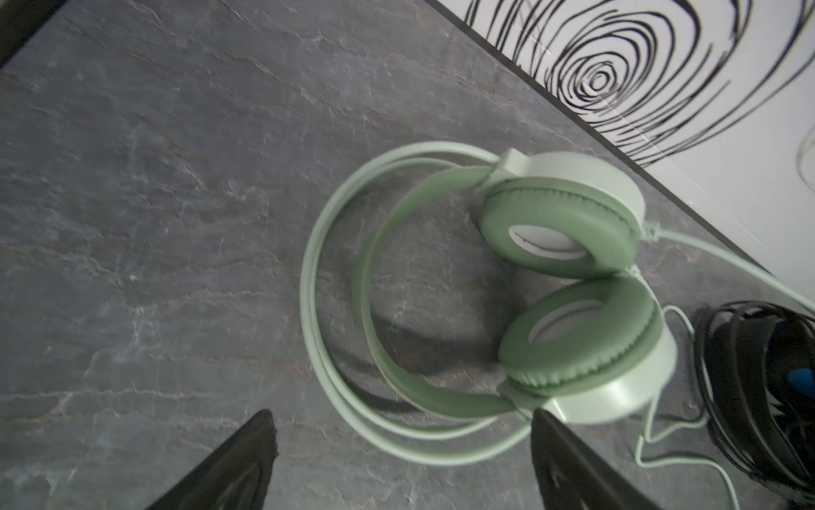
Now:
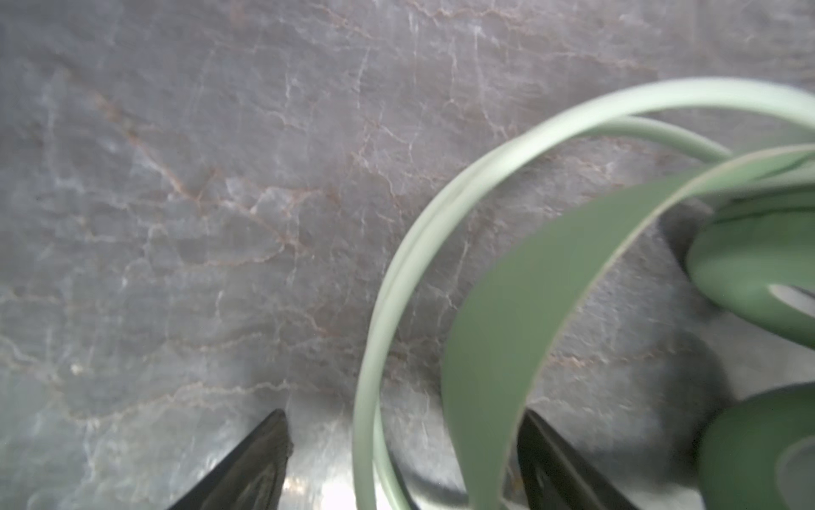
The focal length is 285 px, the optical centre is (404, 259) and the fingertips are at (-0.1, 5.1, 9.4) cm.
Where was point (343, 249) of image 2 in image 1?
[294, 220]
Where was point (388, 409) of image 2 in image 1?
[320, 310]
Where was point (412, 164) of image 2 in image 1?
[332, 179]
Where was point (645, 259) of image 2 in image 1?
[464, 234]
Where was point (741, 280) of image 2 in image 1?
[493, 231]
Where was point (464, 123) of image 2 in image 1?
[360, 160]
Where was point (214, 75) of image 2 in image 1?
[225, 130]
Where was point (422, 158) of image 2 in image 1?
[337, 176]
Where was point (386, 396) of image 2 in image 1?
[319, 302]
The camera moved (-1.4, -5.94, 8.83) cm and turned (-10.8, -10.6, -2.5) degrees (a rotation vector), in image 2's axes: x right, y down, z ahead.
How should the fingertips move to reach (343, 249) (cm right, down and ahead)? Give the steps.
Match in image 1: (294, 220)
Lens distortion: small
With the camera's turn undone = (294, 220) rotated by (10.8, 10.6, 2.5) degrees = (351, 163)
Disparity in y = 163 - 249 = -86 px
Pixels from centre = 163 - 259 = -96 px
Depth = (focal length * move down - pixels from centre * move ahead) / disparity = (285 * (-5.94) - (-96) * 8.83) / (-86) = (-1692.9 - (-847.68)) / (-86) = -845.22 / (-86) = 9.8 cm
Right of the camera = (x - centre x) * depth / focal length = (343 - 404) * 9.8 / 285 = -2.1 cm
Down from the camera = (y - centre y) * depth / focal length = (249 - 259) * 9.8 / 285 = -0.3 cm
Offset = (right, down, depth) - fingertips = (-2.1, -0.3, 9.8) - (-0.1, 5.1, 9.4) = (-2.0, -5.4, 0.4) cm
Between the fingers? no
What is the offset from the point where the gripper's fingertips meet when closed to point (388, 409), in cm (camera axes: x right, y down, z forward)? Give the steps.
Match in image 1: (320, 310)
Lens distortion: small
With the camera's turn undone = (320, 310) rotated by (10.8, 10.6, 2.5) degrees = (375, 252)
Disparity in y = 252 - 409 = -157 px
Pixels from centre = 252 - 259 = -7 px
Depth = (focal length * move down - pixels from centre * move ahead) / disparity = (285 * (-5.94) - (-7) * 8.83) / (-157) = (-1692.9 - (-61.81)) / (-157) = -1631.09 / (-157) = 10.4 cm
Right of the camera: about -0.6 cm
Down from the camera: about 5.1 cm
Offset = (right, down, depth) - fingertips = (-0.6, 5.1, 10.4) - (-0.1, 5.1, 9.4) = (-0.5, 0.0, 1.0) cm
Between the fingers? maybe
